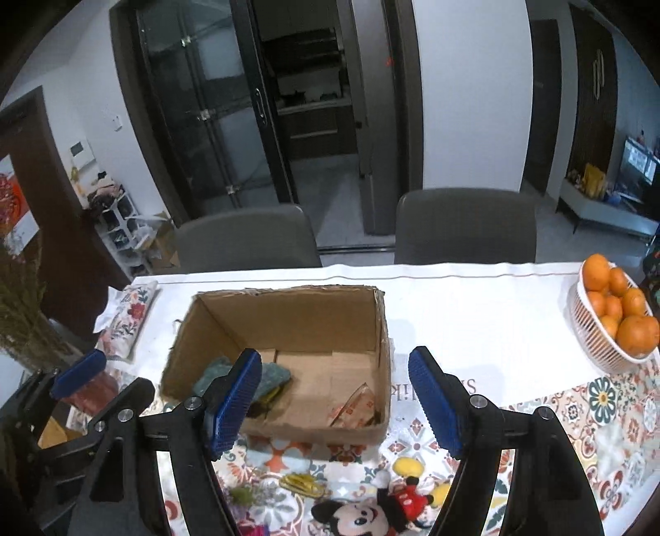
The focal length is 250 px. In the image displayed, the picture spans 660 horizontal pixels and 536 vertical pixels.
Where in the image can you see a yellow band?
(301, 483)

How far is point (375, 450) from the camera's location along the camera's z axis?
27.3 cm

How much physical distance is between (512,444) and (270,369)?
0.317 m

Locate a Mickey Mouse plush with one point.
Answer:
(371,511)

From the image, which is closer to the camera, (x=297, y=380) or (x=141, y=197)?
(x=297, y=380)

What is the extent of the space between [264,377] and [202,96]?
143.6cm

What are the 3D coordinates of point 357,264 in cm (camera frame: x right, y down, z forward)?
(15.1, -12.5, 162.7)

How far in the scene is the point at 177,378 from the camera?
23.4cm

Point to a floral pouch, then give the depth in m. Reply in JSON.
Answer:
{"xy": [130, 318], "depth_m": 0.442}

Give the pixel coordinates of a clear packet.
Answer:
(355,406)

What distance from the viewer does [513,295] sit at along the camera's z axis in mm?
399

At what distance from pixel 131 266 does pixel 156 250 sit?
0.391 metres

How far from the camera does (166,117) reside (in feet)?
3.340

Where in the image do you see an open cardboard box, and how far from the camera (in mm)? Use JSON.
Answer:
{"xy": [384, 351], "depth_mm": 223}

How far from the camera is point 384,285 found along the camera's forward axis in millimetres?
466

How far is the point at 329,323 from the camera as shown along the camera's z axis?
31.4cm

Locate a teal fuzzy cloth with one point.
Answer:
[219,373]

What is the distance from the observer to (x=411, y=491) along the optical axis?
20.6 centimetres

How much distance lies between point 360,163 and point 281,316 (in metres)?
1.311

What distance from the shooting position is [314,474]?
0.258 metres

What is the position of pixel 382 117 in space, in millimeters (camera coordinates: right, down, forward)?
(257, -887, 1131)

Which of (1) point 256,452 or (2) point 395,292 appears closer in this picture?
(1) point 256,452

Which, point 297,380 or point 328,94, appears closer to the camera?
point 297,380
